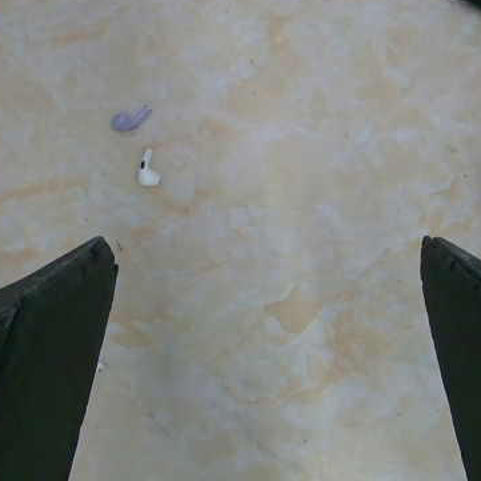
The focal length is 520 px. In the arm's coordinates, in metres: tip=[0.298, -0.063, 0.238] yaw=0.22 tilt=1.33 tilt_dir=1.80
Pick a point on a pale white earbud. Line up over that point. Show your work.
Pale white earbud: at (147, 177)
Going straight down, the gripper lands at: (282, 359)
Offset right in the picture ~ -0.100 m
Offset up in the picture ~ 0.128 m
Picture right, in the arm's axes = (cos(yaw), sin(yaw)) = (cos(0.22), sin(0.22)) = (0.976, 0.218)
Picture up, in the arm's axes = (-sin(yaw), cos(yaw)) = (-0.218, 0.976)
Move = offset right * picture right + offset up * picture up = -0.100 * (0.976, 0.218) + 0.128 * (-0.218, 0.976) = (-0.126, 0.103) m
Target = tip + move = (0.298, -0.063) + (-0.126, 0.103) = (0.172, 0.040) m
Distance to move = sqrt((-0.126)**2 + 0.103**2) = 0.163 m
Lined up already (within 0.02 m)? 0.163 >= 0.02, so no
